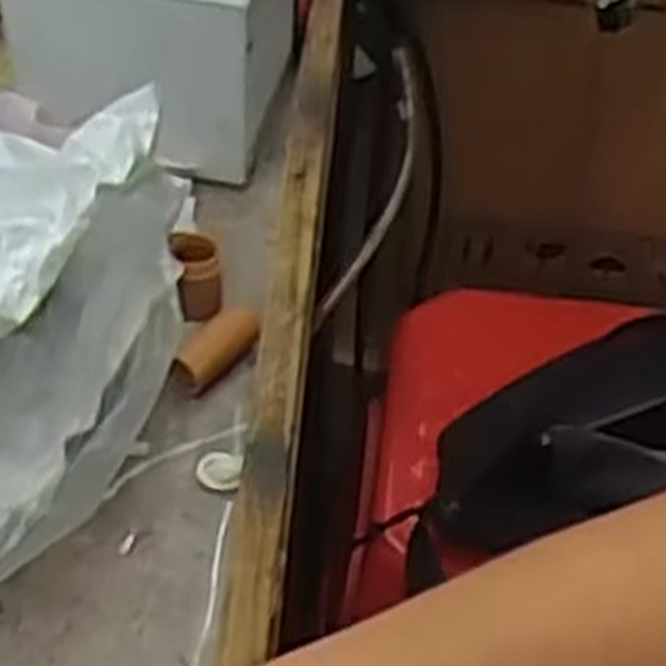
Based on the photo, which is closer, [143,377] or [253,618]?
[253,618]

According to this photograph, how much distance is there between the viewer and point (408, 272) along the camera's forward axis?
97.7cm

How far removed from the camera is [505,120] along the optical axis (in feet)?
3.177

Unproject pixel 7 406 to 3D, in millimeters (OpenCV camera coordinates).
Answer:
(-143, 32, 549)

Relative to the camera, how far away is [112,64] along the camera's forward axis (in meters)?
0.662

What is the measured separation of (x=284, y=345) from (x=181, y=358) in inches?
1.80

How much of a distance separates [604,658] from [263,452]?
219mm

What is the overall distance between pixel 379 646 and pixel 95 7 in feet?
1.432

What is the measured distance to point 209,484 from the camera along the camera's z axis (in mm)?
527

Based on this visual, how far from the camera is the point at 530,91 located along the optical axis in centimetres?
94.0

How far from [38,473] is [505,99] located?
55.6cm

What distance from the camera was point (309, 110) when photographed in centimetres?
71.4

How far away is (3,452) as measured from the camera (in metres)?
0.511

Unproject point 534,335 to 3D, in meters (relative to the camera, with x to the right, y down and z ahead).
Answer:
(0.137, 0.002, 0.882)

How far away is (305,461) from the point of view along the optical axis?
3.562ft

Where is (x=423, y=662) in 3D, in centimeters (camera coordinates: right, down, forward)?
(2.2, 7.8, 29.7)

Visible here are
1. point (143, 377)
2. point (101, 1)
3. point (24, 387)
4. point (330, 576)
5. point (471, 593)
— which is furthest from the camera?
point (330, 576)

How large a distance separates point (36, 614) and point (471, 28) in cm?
52.9

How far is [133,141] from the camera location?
0.479 m

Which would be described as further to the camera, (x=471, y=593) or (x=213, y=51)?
(x=213, y=51)

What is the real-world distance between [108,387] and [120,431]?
47mm

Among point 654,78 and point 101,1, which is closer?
point 101,1

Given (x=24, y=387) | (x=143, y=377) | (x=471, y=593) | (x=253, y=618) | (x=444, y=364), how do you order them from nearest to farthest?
(x=471, y=593)
(x=253, y=618)
(x=143, y=377)
(x=24, y=387)
(x=444, y=364)
